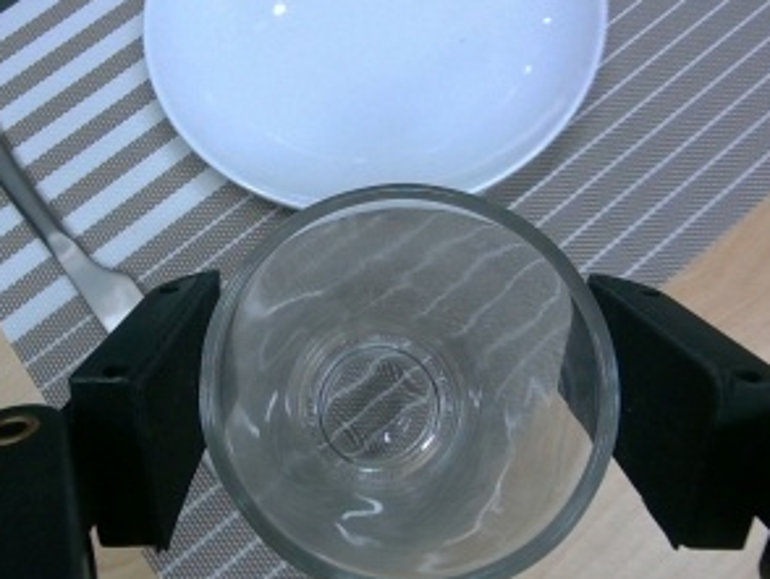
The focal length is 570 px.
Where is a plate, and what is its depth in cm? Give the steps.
Pixel: (341, 85)
Edge pixels: (155, 93), (585, 93)
Apparent size = 585 - 155 = 430 px
Real size ≈ 17.9 cm
Depth = focal length × real size / apparent size = 570 × 17.9 / 430 = 23.7 cm
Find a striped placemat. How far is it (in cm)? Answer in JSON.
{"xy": [750, 64], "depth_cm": 24.5}
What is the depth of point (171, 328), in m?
0.083
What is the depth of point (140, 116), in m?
0.257
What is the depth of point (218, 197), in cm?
24.5
